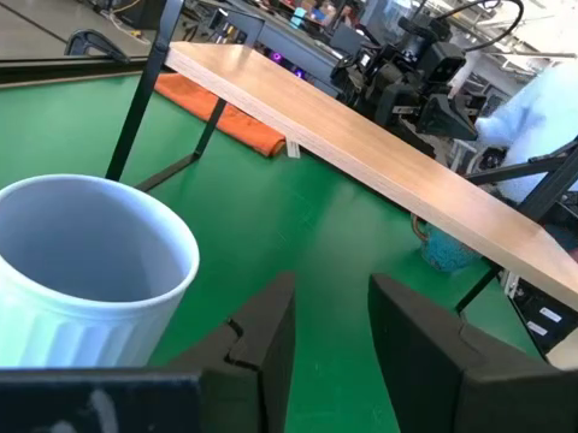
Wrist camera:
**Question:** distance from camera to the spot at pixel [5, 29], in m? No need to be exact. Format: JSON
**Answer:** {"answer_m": 2.07}

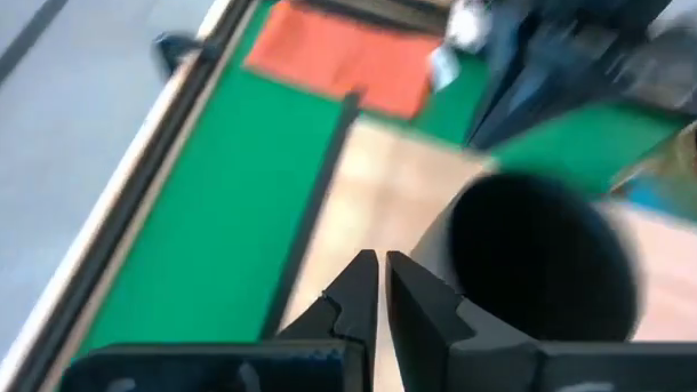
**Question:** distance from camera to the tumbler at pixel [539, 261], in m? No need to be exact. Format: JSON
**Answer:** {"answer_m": 0.16}

